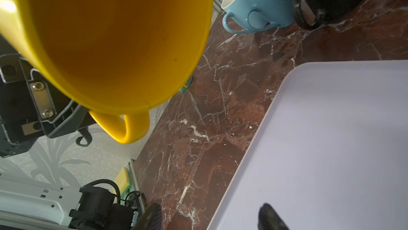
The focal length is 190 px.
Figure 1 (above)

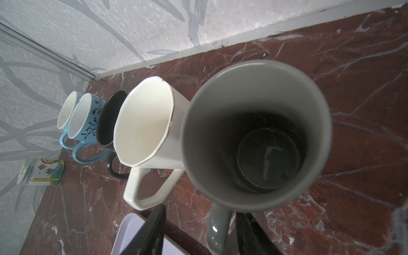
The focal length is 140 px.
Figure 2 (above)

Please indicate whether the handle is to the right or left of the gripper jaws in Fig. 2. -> Left.
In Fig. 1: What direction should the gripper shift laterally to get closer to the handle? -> Right.
